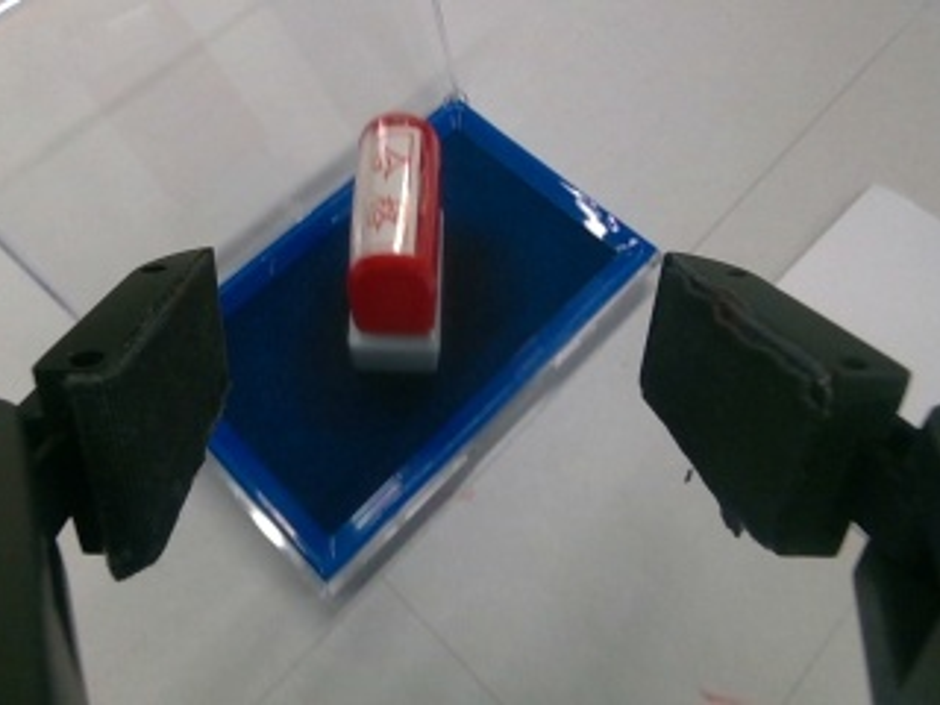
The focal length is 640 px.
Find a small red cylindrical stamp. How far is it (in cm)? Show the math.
Pixel: (395, 218)
Edges: (393, 116), (393, 333)
Size in the image = 333 - 116 = 217 px
Actual size ≈ 5.2 cm
Depth = focal length · actual size / size in the image = 640 · 5.2 / 217 = 15.3 cm
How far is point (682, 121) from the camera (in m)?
0.223
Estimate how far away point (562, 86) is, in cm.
23.0
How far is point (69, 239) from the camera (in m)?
0.210
